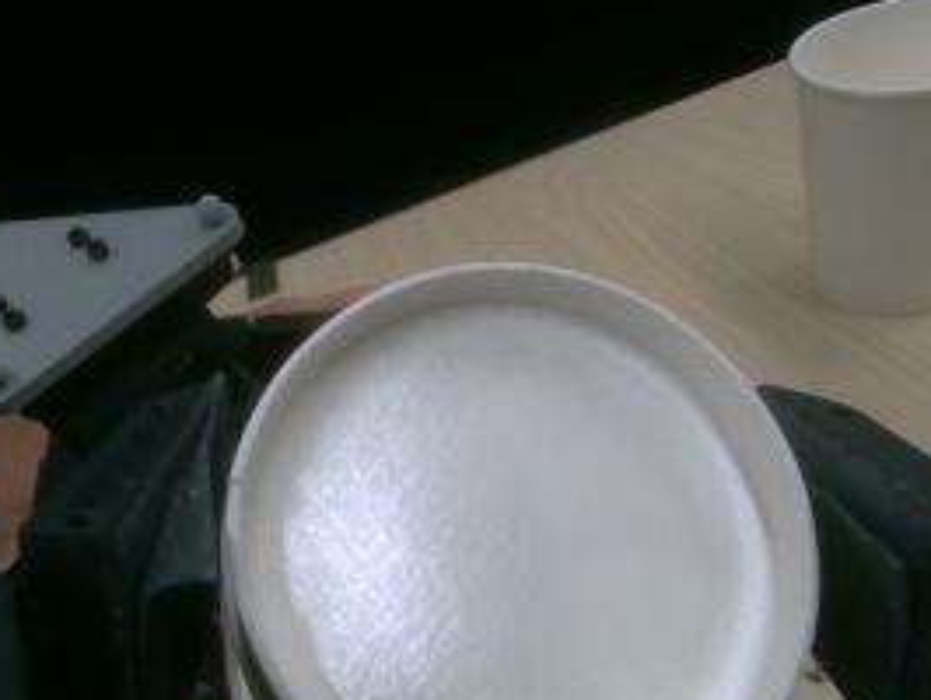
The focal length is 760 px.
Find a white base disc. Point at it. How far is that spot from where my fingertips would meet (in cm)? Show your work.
Where the fingertips would meet: pixel (475, 422), depth ≈ 11.2 cm
White base disc: pixel (516, 523), depth ≈ 8.5 cm
Forward = object depth − fingertip depth = 8.5 − 11.2 = -2.7 cm
Right of the fingertips ≈ 0.2 cm
Down from the fingertips ≈ 1.0 cm
Total distance = √(forward² + right² + down²) = √((-2.7)² + 0.2² + 1.0²) = 2.9 cm
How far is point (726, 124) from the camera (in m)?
0.495
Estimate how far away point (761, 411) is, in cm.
8.5
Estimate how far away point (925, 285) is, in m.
0.313
